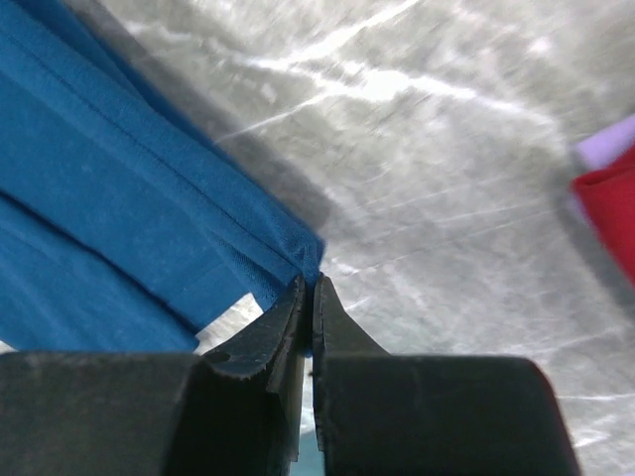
Looking at this photo, what's the depth of the spot at pixel (422,113)? A rough figure will do.
Answer: 18cm
What's farther from the viewpoint: the spot at pixel (615,227) or the spot at pixel (62,393)?
Answer: The spot at pixel (615,227)
depth from camera for the spot at pixel (384,444)
A rough figure will do.
Answer: 3cm
is the spot at pixel (391,173) nearer to camera compared to the spot at pixel (386,47)
Answer: No
What's the depth to the spot at pixel (594,146)? A rough figure will do.
Answer: 17cm
What is the distance between the spot at pixel (62,393) and the spot at pixel (384,444), measured point to point? A rough figure will do.
Answer: 3cm
Between the spot at pixel (391,173) and the spot at pixel (615,227), how far is it? A rough figure will do.
Answer: 10cm
So how far is the spot at pixel (422,113) from the spot at pixel (594,146)? A rough figure will do.
Answer: 8cm
